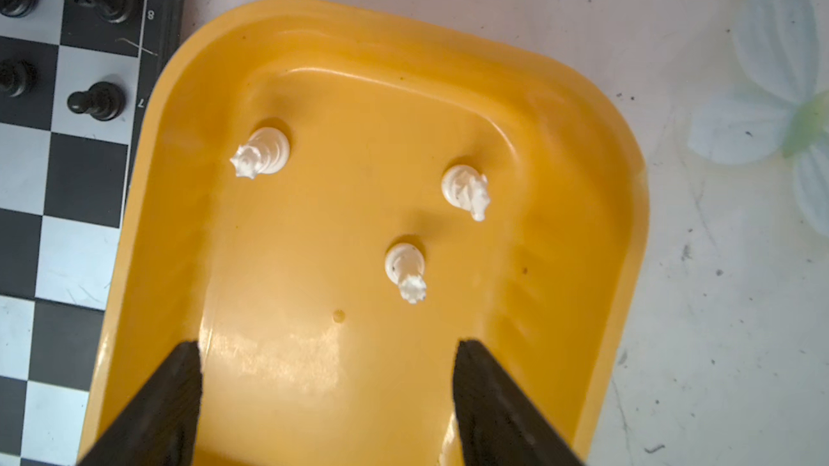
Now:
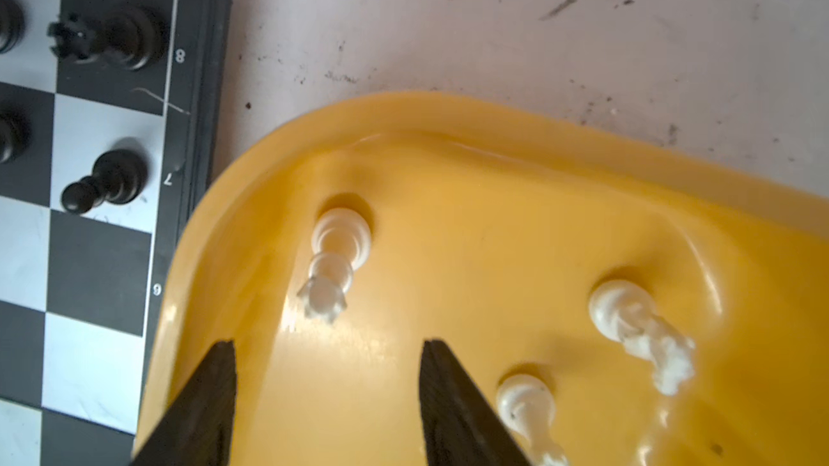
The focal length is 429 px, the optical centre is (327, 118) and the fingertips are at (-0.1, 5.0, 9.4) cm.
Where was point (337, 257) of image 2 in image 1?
[261, 143]
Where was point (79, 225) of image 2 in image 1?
[73, 143]
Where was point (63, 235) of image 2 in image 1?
[60, 152]
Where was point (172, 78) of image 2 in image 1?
[145, 30]
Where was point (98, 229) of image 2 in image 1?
[87, 145]
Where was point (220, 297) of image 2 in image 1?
[182, 138]
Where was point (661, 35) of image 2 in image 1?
out of view
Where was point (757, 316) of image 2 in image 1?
[546, 175]
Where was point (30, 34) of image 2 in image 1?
[43, 3]
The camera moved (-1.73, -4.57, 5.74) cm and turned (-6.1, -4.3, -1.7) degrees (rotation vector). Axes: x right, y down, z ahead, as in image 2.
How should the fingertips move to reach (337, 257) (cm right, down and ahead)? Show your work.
In image 1: (261, 143)
Lens distortion: small
With the camera's turn undone = (261, 143) rotated by (6.1, 4.3, 1.7) degrees = (294, 96)
Parallax in y = 96 - 257 = -161 px
Pixels from centre = 96 - 118 = -22 px
Depth = (focal length * move down - pixels from centre * move ahead) / parallax = (429 * (-4.57) - (-22) * 5.74) / (-161) = (-1960.53 - (-126.28)) / (-161) = -1834.25 / (-161) = 11.4 cm
Right of the camera ~ 0.3 cm
Down from the camera ~ 3.4 cm
Offset = (right, down, depth) - fingertips = (0.3, 3.4, 11.4) - (-0.1, 5.0, 9.4) = (0.4, -1.6, 2.0) cm
Would closing now pinch that exact spot? no
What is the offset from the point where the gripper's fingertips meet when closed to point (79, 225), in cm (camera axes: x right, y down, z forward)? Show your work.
In image 1: (73, 143)
Lens distortion: small
With the camera's turn undone = (73, 143) rotated by (6.1, 4.3, 1.7) degrees = (115, 90)
Parallax in y = 90 - 225 = -135 px
Pixels from centre = 90 - 118 = -28 px
Depth = (focal length * move down - pixels from centre * move ahead) / parallax = (429 * (-4.57) - (-28) * 5.74) / (-135) = (-1960.53 - (-160.72)) / (-135) = -1799.81 / (-135) = 13.3 cm
Right of the camera ~ -7.7 cm
Down from the camera ~ 3.1 cm
Offset = (right, down, depth) - fingertips = (-7.7, 3.1, 13.3) - (-0.1, 5.0, 9.4) = (-7.6, -1.9, 3.9) cm
Would closing now pinch that exact spot? no
